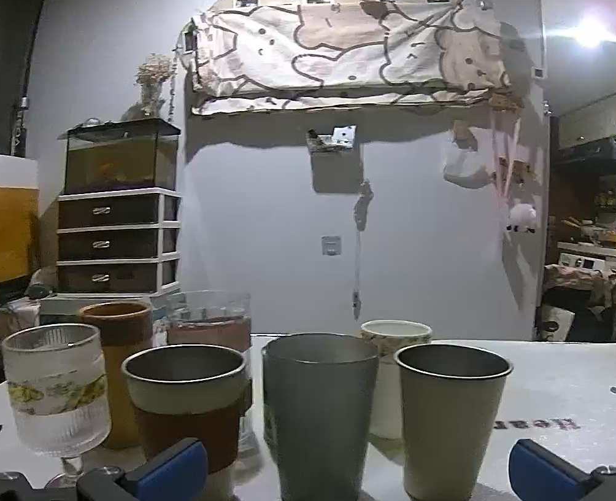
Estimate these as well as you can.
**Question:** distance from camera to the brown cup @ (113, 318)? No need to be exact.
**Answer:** Approx. 14 in.

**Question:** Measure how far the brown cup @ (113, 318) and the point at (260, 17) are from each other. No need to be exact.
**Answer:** Approx. 49 in.

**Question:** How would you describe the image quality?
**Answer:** Somewhat grainy and soft

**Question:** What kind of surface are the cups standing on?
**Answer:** They are standing on a white tabletop.

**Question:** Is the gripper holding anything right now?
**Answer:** No, the gripper's jaws are open and not holding anything.

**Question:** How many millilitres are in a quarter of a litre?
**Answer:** 250 millilitres

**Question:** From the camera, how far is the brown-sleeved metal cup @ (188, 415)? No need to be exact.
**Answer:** Approx. 10 in.

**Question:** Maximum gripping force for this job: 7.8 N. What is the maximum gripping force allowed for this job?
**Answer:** The maximum gripping force is 7.8 N.

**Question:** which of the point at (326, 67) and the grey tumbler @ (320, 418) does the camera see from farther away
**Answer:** The point at (326, 67).

